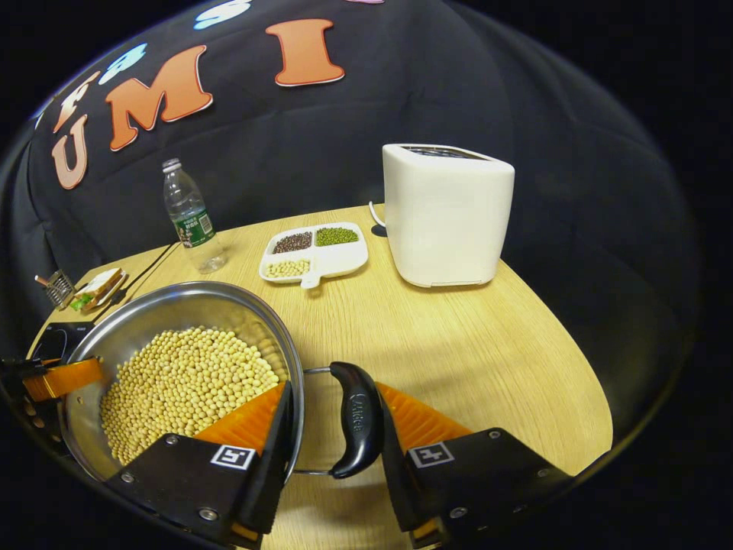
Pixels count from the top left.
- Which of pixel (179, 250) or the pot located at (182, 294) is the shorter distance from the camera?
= pot located at (182, 294)
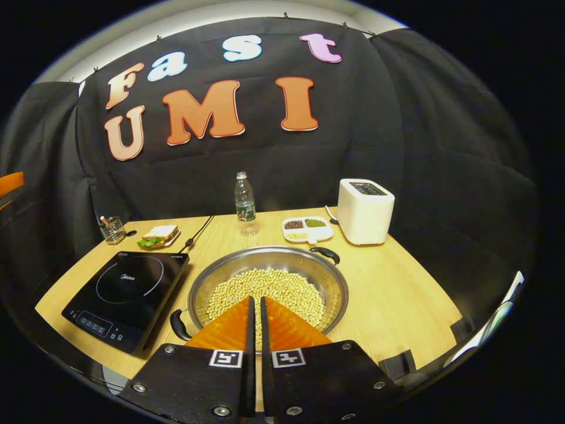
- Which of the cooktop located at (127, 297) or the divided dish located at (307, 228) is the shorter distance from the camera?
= cooktop
